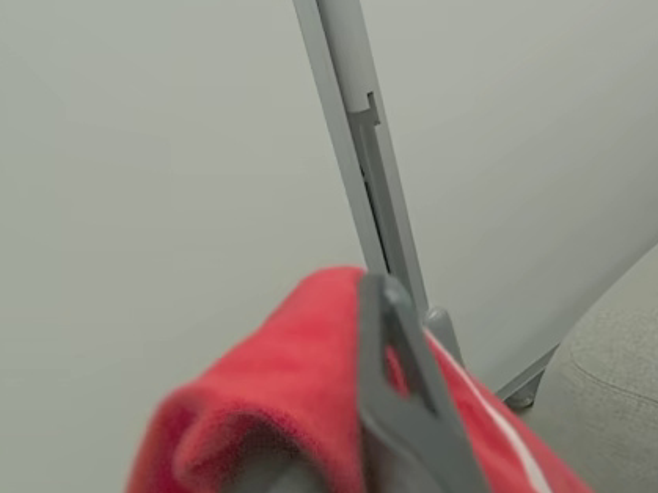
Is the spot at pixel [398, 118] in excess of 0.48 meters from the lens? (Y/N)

Y

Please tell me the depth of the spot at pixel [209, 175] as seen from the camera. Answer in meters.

0.665 meters

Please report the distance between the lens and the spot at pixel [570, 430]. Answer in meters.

0.543 meters

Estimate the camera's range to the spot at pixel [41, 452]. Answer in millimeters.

606 millimeters

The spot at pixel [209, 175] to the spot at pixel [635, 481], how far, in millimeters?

410 millimeters

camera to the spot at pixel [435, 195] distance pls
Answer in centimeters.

84.6 centimeters

